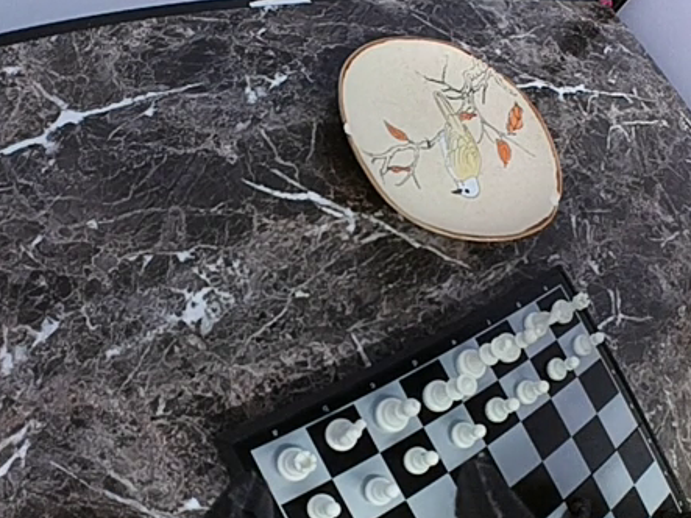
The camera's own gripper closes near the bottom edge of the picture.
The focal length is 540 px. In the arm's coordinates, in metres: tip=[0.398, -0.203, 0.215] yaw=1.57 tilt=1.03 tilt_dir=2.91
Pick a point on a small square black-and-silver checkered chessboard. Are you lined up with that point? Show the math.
Small square black-and-silver checkered chessboard: pixel (579, 442)
Spot straight below the gripper: (230, 504)
Gap right in the image ≈ 0.227 m
Gap up in the image ≈ 0.033 m
Image right, in the arm's axes = (cos(yaw), sin(yaw)) = (cos(1.57), sin(1.57)) = (0.001, 1.000)
Image up, in the arm's axes = (-sin(yaw), cos(yaw)) = (-1.000, 0.001)
Move = gap right × image right + gap up × image up = 0.227 × (0.001, 1.000) + 0.033 × (-1.000, 0.001) = (-0.033, 0.227) m
New position = tip + move = (0.398, -0.203) + (-0.033, 0.227) = (0.365, 0.024) m
Distance to move = √((-0.033)² + 0.227²) = 0.229 m
Lined up (within 0.02 m)? 0.229 ≥ 0.02, so no
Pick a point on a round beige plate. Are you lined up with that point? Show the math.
Round beige plate: pixel (451, 144)
Spot straight below the gripper: (230, 504)
Gap right in the image ≈ 0.148 m
Gap up in the image ≈ 0.265 m
Image right, in the arm's axes = (cos(yaw), sin(yaw)) = (cos(1.57), sin(1.57)) = (0.001, 1.000)
Image up, in the arm's axes = (-sin(yaw), cos(yaw)) = (-1.000, 0.001)
Move = gap right × image right + gap up × image up = 0.148 × (0.001, 1.000) + 0.265 × (-1.000, 0.001) = (-0.265, 0.148) m
New position = tip + move = (0.398, -0.203) + (-0.265, 0.148) = (0.133, -0.055) m
Distance to move = √((-0.265)² + 0.148²) = 0.304 m
Lined up (within 0.02 m)? 0.304 ≥ 0.02, so no
